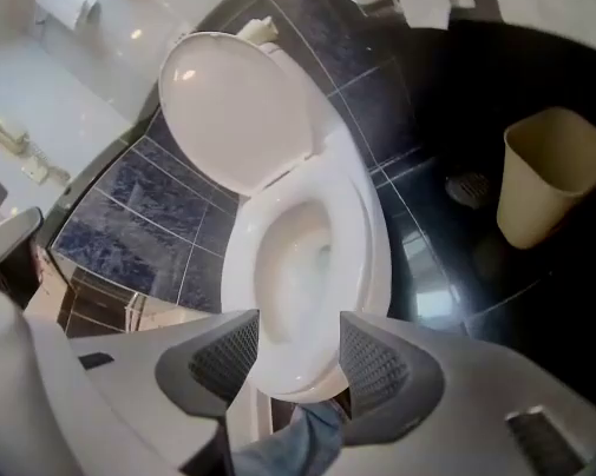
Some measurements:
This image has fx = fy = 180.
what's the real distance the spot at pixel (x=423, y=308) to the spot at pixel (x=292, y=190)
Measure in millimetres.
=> Roughly 499 mm in a straight line.
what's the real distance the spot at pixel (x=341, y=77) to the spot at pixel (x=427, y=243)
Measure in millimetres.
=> Roughly 625 mm in a straight line.
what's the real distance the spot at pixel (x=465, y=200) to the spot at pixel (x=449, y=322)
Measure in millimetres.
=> Roughly 395 mm in a straight line.
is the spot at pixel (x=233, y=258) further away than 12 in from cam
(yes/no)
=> Yes.
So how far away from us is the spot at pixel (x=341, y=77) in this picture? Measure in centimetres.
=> I'd estimate 45.1 cm.
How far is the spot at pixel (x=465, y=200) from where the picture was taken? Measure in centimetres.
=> 45.9 cm, roughly.
